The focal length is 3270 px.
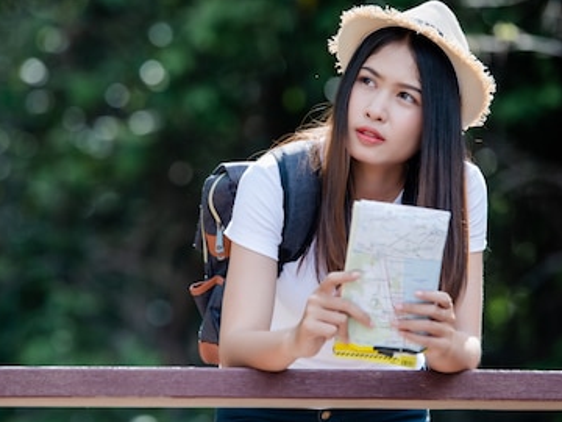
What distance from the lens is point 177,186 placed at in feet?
53.8

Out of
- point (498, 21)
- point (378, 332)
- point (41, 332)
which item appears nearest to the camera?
point (378, 332)

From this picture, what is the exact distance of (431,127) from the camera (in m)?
5.03

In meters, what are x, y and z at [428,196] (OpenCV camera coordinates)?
(0.23, -0.02, 5.00)

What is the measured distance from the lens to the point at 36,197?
16.5 meters

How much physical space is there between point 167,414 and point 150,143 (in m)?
1.32

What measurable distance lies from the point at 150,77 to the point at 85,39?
3.51 feet

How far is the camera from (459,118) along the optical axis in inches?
202

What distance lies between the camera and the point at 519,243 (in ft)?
46.8

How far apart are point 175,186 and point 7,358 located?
130 cm

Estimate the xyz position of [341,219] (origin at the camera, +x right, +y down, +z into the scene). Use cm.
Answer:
(9, 1, 498)

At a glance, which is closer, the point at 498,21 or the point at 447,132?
the point at 447,132

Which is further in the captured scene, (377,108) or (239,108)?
(239,108)

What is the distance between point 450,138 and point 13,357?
10722 millimetres

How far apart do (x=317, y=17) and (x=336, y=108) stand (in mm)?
8856

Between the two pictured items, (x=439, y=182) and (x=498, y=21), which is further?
(x=498, y=21)

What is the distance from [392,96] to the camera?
505 centimetres

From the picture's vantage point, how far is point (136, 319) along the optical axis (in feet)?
55.3

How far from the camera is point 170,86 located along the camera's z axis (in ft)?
49.2

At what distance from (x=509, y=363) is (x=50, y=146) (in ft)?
10.5

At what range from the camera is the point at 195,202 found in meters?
16.1

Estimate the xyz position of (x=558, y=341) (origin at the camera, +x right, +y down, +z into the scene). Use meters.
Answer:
(1.20, 0.57, 14.21)

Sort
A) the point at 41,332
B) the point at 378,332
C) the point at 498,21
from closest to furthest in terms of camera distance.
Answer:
the point at 378,332, the point at 498,21, the point at 41,332
